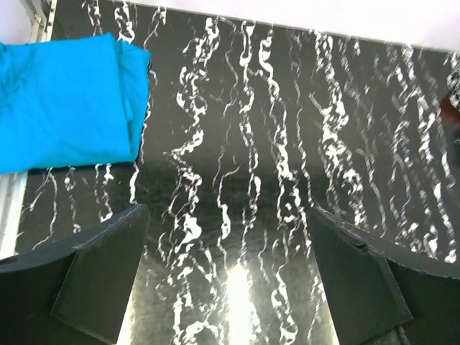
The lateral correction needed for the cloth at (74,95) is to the left.
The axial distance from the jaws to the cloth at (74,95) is 27 cm.
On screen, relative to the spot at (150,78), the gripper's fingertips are lower.
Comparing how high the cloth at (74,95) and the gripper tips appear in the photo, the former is higher.
